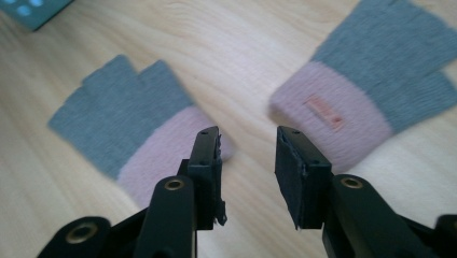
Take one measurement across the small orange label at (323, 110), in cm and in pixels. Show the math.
Physical span ~ 3.1 cm
Opposite edges: (310, 97), (340, 127)
Apparent span = sqrt((340 - 310)**2 + (127 - 97)**2) = 42 px
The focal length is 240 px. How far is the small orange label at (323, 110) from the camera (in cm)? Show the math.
Distance = focal length * physical span / apparent span = 240 * 3.1 / 42 = 17.7 cm
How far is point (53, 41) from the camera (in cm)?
25.1
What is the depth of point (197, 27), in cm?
23.1
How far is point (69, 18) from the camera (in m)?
0.258
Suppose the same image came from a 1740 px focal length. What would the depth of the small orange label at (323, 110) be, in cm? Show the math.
Distance = focal length * physical span / apparent span = 1740 * 3.1 / 42 = 128.4 cm
